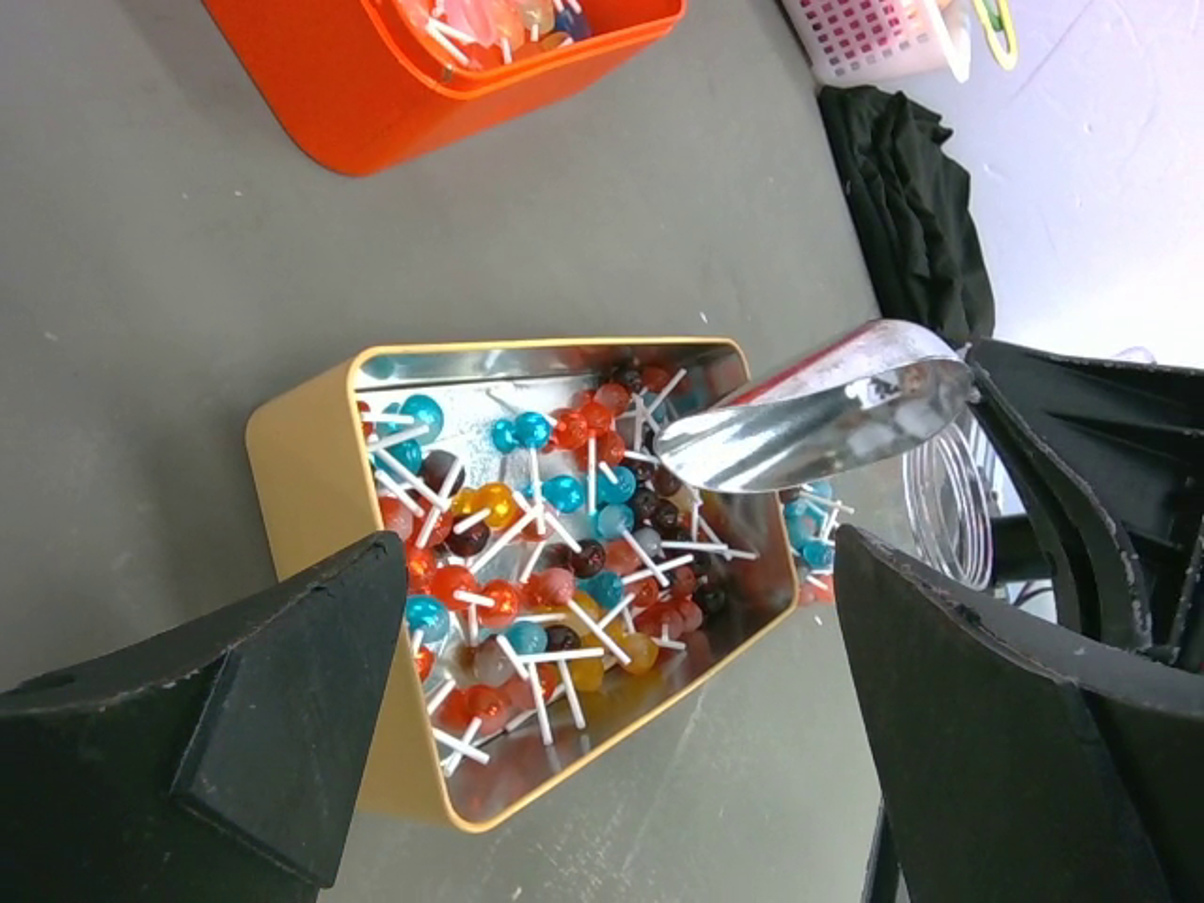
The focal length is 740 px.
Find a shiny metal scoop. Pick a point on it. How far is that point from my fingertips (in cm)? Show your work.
Where the fingertips would meet: at (616, 547), depth: about 14.9 cm
Shiny metal scoop: at (875, 394), depth: about 24.6 cm
Forward = object depth - fingertip depth = 24.6 - 14.9 = 9.7 cm
Right of the fingertips: about 8.8 cm
Down from the fingertips: about -3.9 cm
Total distance = sqrt(forward^2 + right^2 + down^2) = sqrt(9.7^2 + 8.8^2 + (-3.9)^2) = 13.7 cm
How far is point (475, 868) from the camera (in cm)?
22.0
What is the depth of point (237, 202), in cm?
20.4
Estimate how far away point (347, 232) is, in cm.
23.0
